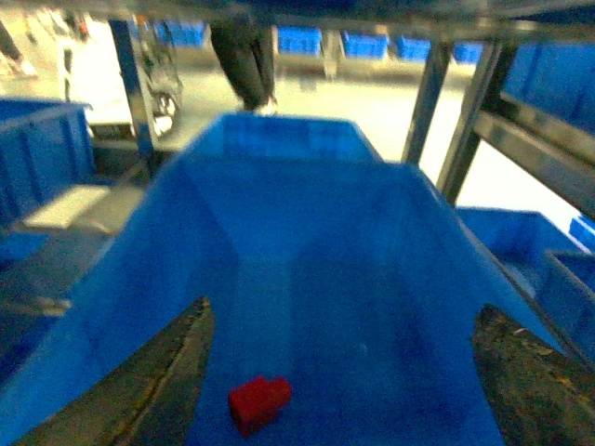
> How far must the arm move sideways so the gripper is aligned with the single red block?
2.0 inches left.
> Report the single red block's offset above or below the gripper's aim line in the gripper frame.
9.0 inches down in the tool frame.
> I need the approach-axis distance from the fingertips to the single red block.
5.3 inches ahead.
